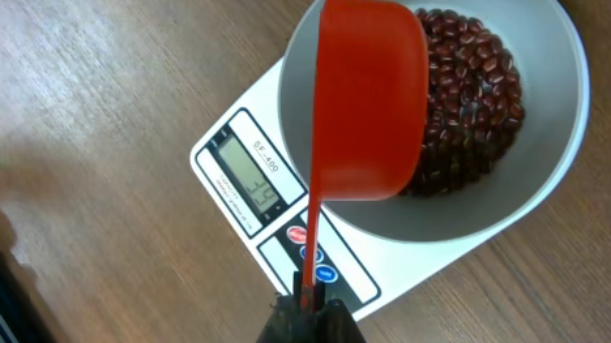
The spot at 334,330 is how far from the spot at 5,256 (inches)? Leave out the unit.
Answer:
16.3
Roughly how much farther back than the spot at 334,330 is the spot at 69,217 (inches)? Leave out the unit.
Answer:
11.0
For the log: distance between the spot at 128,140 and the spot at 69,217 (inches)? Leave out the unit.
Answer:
3.5
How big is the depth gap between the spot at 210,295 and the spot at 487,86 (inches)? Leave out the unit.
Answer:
4.7
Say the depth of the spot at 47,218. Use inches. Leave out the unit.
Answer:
14.3
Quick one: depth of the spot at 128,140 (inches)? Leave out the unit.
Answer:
12.8
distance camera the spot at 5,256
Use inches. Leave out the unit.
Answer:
15.1
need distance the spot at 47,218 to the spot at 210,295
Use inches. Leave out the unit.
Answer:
6.5
